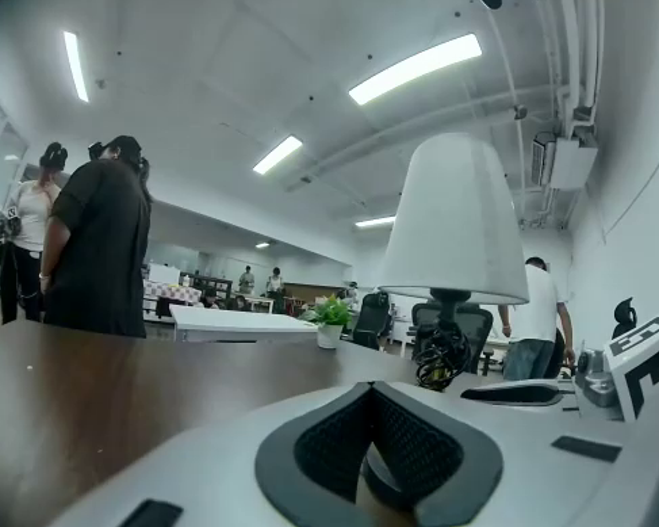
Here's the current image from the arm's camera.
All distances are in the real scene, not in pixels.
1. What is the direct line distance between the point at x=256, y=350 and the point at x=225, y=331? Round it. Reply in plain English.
0.3 m
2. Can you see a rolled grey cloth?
no
